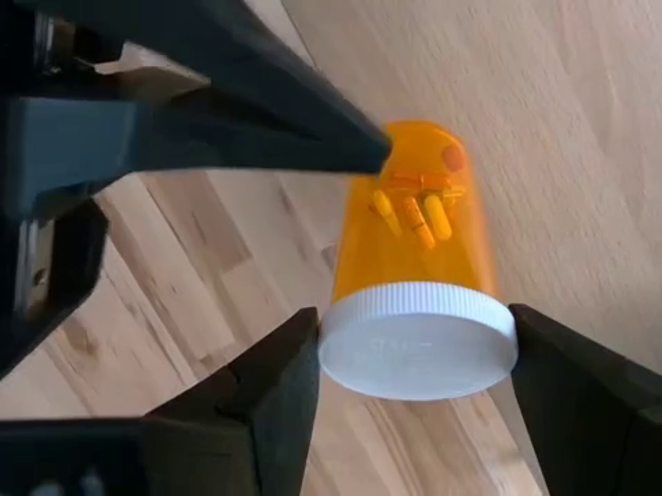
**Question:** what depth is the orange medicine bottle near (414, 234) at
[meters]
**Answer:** 0.106 meters

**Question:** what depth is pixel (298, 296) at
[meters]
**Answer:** 0.329 meters

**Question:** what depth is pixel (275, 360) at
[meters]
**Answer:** 0.077 meters

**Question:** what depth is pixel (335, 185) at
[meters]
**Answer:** 0.309 meters

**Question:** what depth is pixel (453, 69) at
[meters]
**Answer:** 0.151 meters

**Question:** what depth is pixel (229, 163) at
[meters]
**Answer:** 0.091 meters

